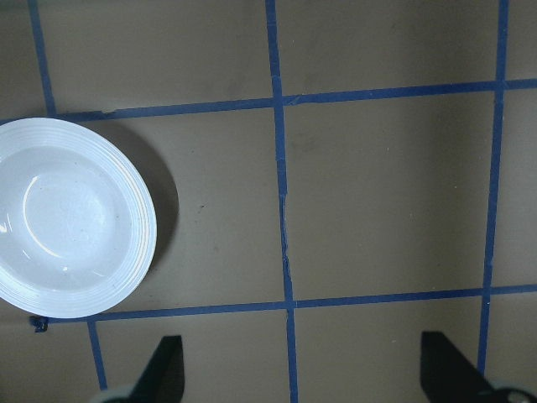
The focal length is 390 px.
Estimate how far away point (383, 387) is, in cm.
49.7
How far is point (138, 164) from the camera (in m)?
0.43
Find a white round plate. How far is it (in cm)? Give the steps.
Position in the image: (71, 229)
Endpoints: (78, 125), (78, 317)
Apparent size = 317 - 125 = 192 px
Real size: about 21.7 cm
Distance from the camera = focal length * real size / apparent size = 390 * 21.7 / 192 = 44.1 cm
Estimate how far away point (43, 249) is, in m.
0.44
